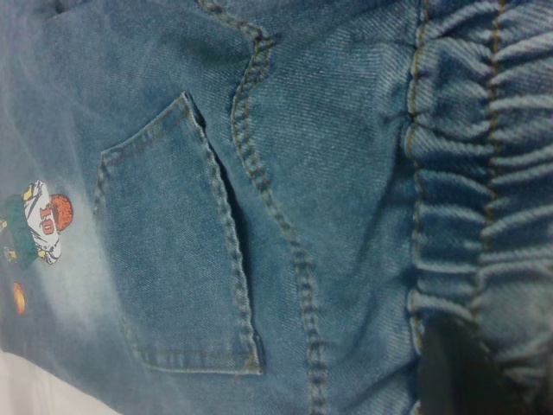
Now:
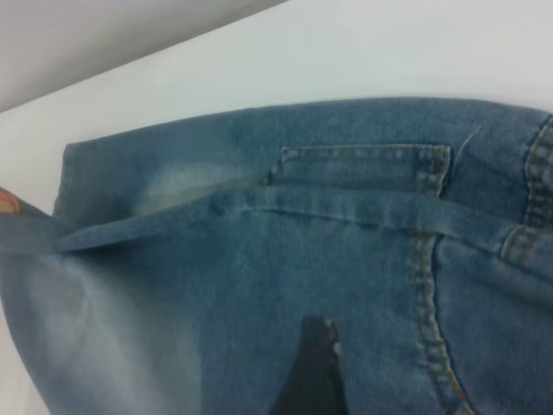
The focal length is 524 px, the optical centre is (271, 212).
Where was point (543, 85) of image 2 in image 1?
out of view
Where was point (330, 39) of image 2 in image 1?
out of view
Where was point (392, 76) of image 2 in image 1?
out of view
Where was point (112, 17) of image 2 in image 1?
out of view
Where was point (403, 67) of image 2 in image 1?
out of view
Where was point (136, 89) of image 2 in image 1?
out of view
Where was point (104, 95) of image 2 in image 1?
out of view
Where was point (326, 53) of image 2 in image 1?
out of view
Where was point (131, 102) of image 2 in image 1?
out of view
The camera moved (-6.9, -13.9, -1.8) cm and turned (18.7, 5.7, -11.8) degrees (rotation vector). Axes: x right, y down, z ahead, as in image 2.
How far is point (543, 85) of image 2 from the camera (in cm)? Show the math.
Match in image 1: out of view, so can't triangulate
Depth ≈ 23.2 cm
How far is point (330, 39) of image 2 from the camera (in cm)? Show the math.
Match in image 1: out of view, so can't triangulate
Depth ≈ 31.9 cm
